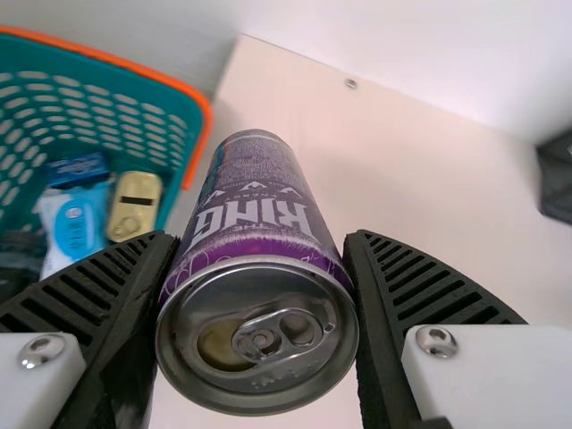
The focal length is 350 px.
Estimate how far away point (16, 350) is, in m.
0.065
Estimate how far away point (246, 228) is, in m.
0.100
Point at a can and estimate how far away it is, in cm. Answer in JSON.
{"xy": [256, 337], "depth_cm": 9.5}
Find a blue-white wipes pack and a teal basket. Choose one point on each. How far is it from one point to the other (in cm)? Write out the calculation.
Blue-white wipes pack: at (72, 214), depth ~ 42.9 cm
Teal basket: at (70, 103), depth ~ 43.5 cm
Offset in the image plane ~ 14.0 cm
Depth offset = 43.5 - 42.9 = 0.6 cm
Total distance = sqrt(offset in the image plane**2 + depth offset**2) = sqrt(14.0**2 + 0.6**2) = 14.0 cm
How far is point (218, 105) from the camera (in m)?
0.439
